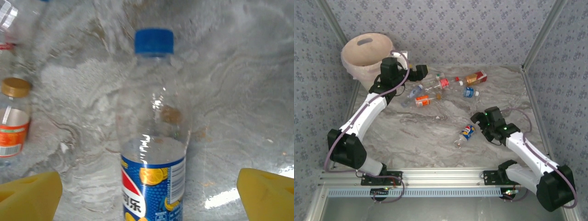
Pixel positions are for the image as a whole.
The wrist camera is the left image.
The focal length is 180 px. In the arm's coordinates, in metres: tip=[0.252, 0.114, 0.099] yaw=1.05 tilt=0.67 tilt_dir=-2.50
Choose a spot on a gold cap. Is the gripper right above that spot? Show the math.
Gold cap: at (16, 87)
Going straight down, the gripper lands at: (204, 134)
Gap right in the image ≈ -0.297 m
Gap up in the image ≈ 0.039 m
Image right, in the arm's axes = (cos(yaw), sin(yaw)) = (cos(1.05), sin(1.05)) = (0.498, 0.867)
Image up, in the arm's axes = (-sin(yaw), cos(yaw)) = (-0.867, 0.498)
Move = gap right · image right + gap up · image up = -0.297 · (0.498, 0.867) + 0.039 · (-0.867, 0.498) = (-0.182, -0.238) m
Goal = tip + move = (0.252, 0.114) + (-0.182, -0.238) = (0.070, -0.124) m
Distance to move = √((-0.182)² + (-0.238)²) = 0.300 m
Lined up (within 0.02 m)? 0.300 ≥ 0.02, so no
